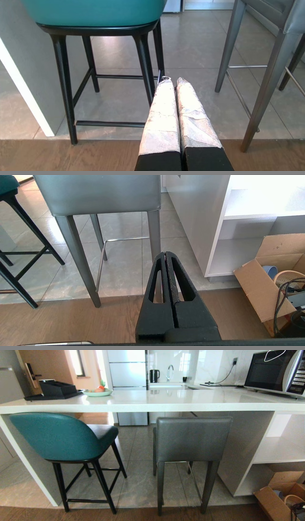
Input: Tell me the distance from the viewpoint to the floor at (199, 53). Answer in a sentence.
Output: That's 156.6 cm.
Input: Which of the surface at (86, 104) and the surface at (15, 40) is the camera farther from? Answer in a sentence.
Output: The surface at (86, 104) is further away.
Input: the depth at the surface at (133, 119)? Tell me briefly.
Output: Close to 103.0 cm.
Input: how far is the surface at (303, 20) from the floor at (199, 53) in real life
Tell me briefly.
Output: Around 104.9 cm, point to point.
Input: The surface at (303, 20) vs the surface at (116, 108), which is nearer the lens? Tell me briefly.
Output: the surface at (303, 20)
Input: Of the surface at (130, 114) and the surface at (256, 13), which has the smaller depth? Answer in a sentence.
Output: Pretty sure it's the surface at (130, 114).
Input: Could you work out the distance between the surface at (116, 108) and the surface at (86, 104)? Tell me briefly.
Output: Approximately 17.7 cm.
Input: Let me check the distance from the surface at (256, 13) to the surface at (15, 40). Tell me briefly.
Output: Roughly 217.0 cm in a straight line.
